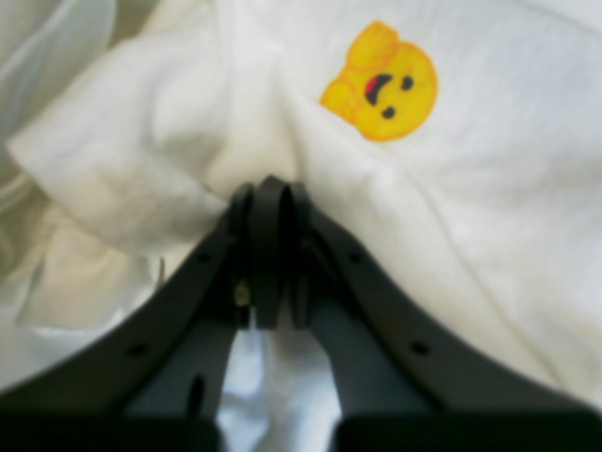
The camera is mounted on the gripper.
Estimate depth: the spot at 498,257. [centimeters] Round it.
Approximately 12 centimeters.
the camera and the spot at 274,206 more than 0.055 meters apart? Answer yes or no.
Yes.
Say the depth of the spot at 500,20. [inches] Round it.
Approximately 5 inches.
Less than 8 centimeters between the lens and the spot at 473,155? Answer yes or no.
No.
